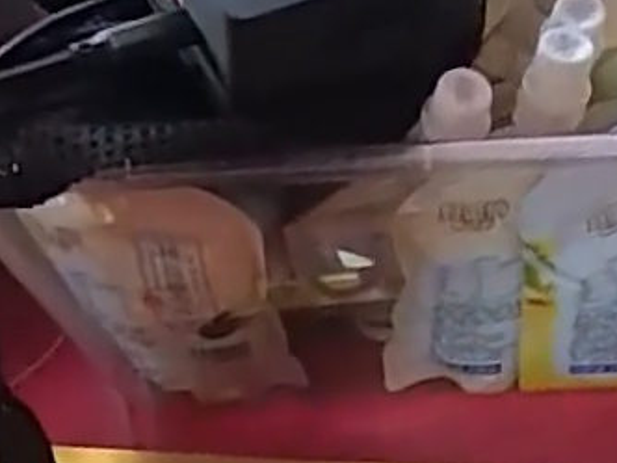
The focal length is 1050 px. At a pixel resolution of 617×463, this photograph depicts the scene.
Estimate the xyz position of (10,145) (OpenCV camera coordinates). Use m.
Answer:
(-0.071, -0.021, 0.266)

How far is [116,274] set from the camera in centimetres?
34.1

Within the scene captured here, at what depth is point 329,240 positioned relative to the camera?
34.5cm

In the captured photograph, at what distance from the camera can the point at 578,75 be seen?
274 millimetres

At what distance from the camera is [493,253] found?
0.318 meters

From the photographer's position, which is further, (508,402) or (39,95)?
(508,402)

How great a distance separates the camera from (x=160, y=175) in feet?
0.897

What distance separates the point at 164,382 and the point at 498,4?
0.177 meters

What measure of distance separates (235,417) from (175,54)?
0.527ft

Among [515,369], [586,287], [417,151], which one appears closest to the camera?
[417,151]

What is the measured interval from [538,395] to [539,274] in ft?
0.248

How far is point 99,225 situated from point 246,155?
70 mm

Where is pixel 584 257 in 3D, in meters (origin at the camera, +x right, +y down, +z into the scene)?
(0.083, 0.008, 0.309)

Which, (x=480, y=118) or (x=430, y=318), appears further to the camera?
(x=430, y=318)

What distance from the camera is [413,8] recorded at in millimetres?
283

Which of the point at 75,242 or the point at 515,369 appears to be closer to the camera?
the point at 75,242

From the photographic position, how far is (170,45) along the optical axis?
0.924ft

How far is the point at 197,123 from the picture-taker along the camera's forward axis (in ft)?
0.881

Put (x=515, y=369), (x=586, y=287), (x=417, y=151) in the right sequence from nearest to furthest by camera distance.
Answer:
(x=417, y=151) < (x=586, y=287) < (x=515, y=369)

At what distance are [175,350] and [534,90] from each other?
153mm

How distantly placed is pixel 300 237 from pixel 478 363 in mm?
77

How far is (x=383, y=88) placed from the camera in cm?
28.8

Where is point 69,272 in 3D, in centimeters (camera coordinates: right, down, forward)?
(-7.4, 1.3, 34.6)
